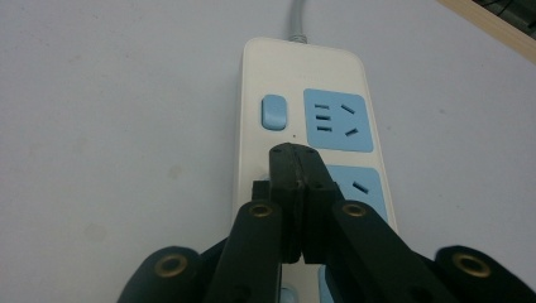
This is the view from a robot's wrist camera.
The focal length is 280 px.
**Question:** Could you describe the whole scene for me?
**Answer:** A white power strip with light blue socket panels and a blue switch lies on a pale, plain surface, with a grey cord leaving its top end. A black robotic gripper with brass-coloured round fittings at its joints reaches in from the bottom and covers part of the strip. A light wood-coloured edge and a dark area show in the top right corner.

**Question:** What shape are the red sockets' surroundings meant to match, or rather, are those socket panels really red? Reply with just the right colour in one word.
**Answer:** Blue

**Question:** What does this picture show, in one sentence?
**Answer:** A black gripper is held over a white power strip with blue sockets on a pale surface.

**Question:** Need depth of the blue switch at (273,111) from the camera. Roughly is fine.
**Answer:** 13 cm from the camera.

